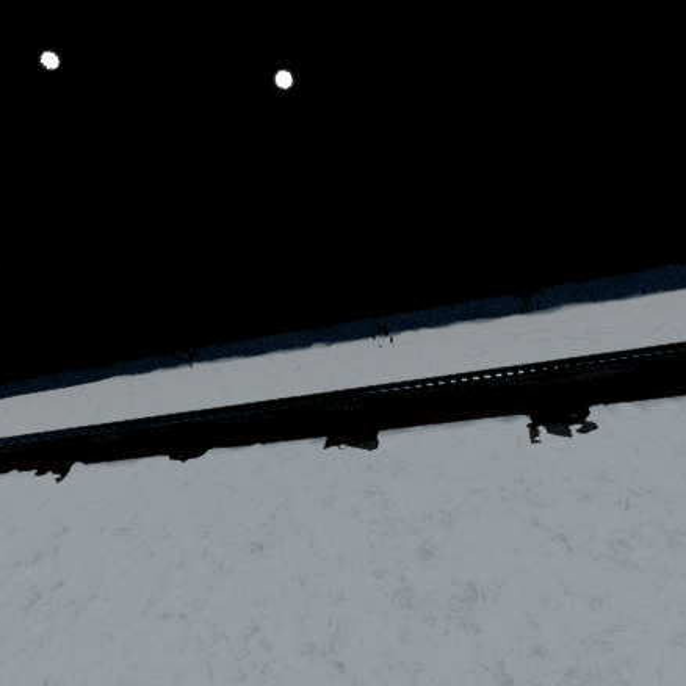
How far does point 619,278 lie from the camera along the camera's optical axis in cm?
366

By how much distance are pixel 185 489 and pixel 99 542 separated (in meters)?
0.40

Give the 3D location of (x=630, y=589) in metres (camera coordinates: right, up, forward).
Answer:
(0.79, -0.67, 1.48)

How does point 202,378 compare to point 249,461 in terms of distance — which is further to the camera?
point 202,378

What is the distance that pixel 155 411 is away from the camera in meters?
3.33

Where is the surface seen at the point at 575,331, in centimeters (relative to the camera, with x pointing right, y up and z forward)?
(132, 8, 287)

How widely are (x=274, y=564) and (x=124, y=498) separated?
1.05 metres

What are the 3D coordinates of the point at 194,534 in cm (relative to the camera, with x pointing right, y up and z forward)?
(-62, -79, 218)

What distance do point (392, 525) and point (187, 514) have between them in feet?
3.14

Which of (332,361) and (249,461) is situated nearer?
(249,461)

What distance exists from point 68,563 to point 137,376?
7.59 feet

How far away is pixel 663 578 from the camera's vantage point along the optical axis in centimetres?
148

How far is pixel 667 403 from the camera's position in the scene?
2.11m

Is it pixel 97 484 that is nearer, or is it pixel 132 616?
pixel 132 616

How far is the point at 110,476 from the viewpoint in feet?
9.07

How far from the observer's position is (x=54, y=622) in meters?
1.96

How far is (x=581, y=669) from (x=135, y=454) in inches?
91.2

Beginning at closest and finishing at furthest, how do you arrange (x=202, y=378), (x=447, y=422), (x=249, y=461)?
(x=447, y=422) < (x=249, y=461) < (x=202, y=378)

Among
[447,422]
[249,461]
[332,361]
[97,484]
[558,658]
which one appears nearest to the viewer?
[558,658]

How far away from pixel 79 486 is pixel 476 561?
2.12m

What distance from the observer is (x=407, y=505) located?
2012 millimetres

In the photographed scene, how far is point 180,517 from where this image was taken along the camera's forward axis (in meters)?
2.30

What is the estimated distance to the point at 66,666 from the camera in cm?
177
